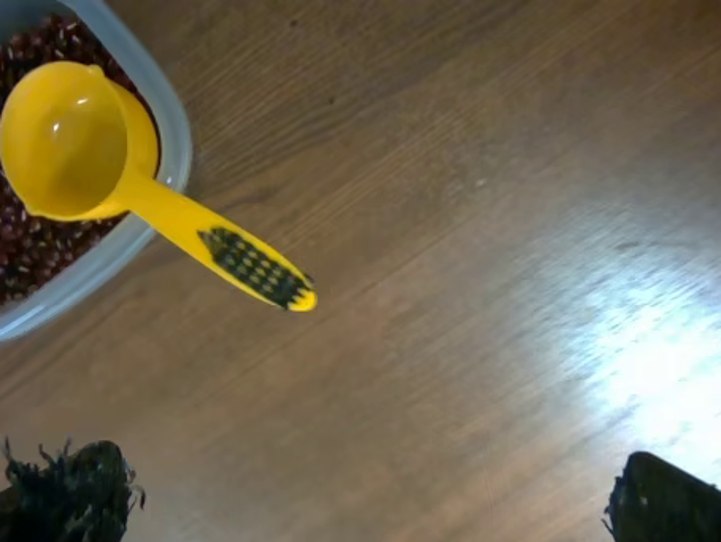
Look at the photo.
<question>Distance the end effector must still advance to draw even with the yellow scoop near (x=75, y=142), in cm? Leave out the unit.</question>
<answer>16.3</answer>
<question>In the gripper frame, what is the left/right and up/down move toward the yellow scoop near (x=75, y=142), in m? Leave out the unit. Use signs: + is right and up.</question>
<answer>[-0.136, 0.034]</answer>
